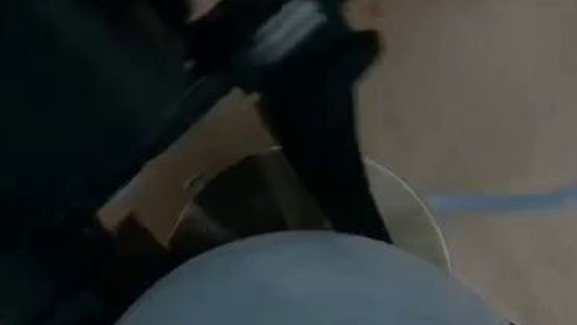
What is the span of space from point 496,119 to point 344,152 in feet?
0.29

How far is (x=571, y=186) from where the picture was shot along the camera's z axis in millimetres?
177

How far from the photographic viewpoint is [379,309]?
6.3cm

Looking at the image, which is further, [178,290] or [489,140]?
[489,140]

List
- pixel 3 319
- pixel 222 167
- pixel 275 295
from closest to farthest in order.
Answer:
pixel 275 295 < pixel 3 319 < pixel 222 167

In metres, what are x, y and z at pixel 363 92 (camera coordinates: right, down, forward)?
(0.024, -0.023, 0.177)

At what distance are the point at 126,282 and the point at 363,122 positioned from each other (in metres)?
0.10

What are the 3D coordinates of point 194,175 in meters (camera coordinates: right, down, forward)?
(-0.032, 0.004, 0.175)

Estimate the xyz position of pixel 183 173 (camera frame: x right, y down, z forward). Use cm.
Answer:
(-3.6, 0.4, 17.5)

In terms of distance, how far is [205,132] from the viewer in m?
0.17

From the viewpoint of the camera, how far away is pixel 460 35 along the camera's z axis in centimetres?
17.7

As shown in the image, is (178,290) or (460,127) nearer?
(178,290)

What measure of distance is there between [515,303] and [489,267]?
0.050 ft

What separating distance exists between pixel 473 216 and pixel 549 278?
3.2 cm

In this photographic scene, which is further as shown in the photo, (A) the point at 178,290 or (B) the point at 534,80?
(B) the point at 534,80

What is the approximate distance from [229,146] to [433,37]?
0.08 meters

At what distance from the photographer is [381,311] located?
6.3cm

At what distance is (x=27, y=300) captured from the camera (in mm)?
90

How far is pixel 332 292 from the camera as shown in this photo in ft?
0.21

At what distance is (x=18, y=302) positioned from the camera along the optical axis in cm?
9.1

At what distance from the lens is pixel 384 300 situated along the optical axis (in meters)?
0.07

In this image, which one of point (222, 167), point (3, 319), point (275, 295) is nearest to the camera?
point (275, 295)

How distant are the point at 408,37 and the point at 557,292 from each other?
97 millimetres
